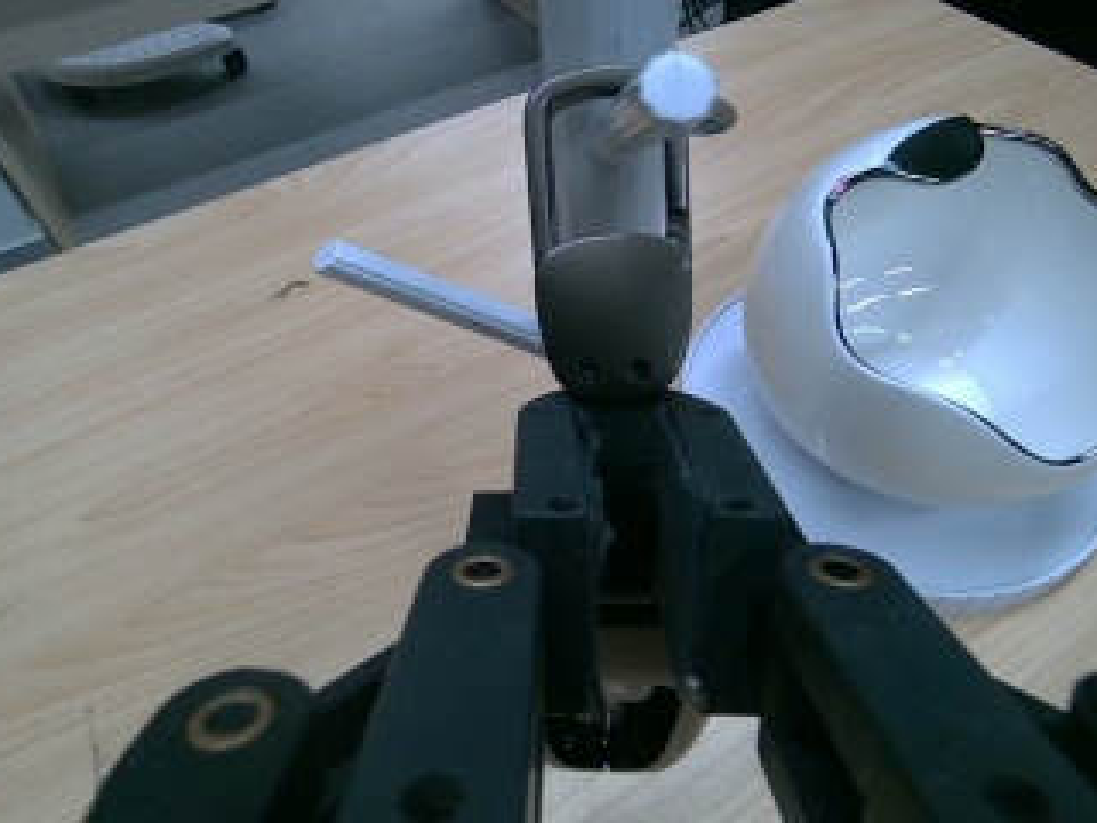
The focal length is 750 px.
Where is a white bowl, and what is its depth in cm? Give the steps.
Location: (978, 324)
Edges: (834, 472), (1082, 174)
Size in the image = √((1082 - 834)² + (472 - 174)²) = 388 px
Actual size ≈ 13.8 cm
Distance = focal length × actual size / size in the image = 750 × 13.8 / 388 = 26.7 cm
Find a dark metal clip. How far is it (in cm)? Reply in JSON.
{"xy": [608, 258], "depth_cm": 10.7}
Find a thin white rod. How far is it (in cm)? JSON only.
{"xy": [426, 293], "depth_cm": 14.2}
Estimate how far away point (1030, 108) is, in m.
0.459
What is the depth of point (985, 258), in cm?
28.6
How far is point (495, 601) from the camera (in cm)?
6.9
